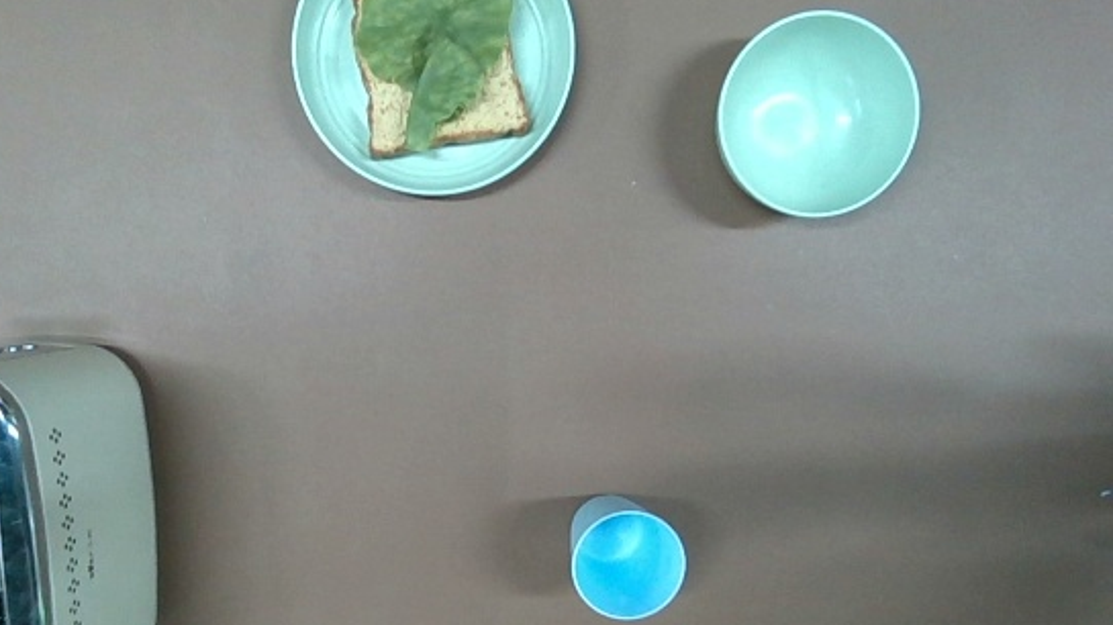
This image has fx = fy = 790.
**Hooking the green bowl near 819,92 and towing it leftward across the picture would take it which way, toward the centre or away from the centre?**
toward the centre

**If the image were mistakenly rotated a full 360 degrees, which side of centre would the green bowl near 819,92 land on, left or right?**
right

